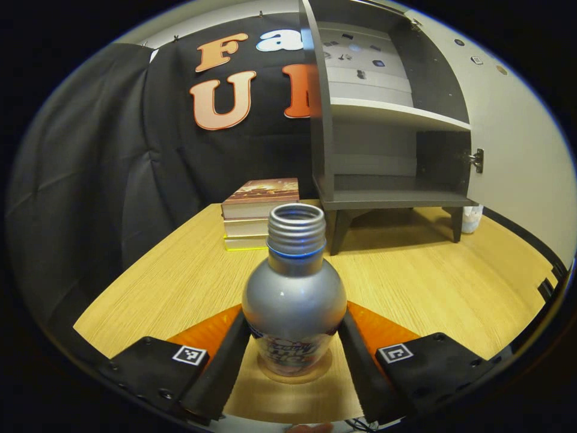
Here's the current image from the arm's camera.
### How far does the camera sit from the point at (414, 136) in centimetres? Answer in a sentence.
Its depth is about 49.9 centimetres.

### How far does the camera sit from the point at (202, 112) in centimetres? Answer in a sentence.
I'd estimate 70.0 centimetres.

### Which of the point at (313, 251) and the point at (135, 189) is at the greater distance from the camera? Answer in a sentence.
It's the point at (135, 189).

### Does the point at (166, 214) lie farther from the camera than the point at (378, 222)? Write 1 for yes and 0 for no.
1

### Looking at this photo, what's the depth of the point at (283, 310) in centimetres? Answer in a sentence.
It's 9.1 centimetres away.

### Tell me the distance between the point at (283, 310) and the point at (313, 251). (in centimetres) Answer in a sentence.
The distance is about 3.9 centimetres.

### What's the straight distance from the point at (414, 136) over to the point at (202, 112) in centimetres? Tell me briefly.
86.7 centimetres

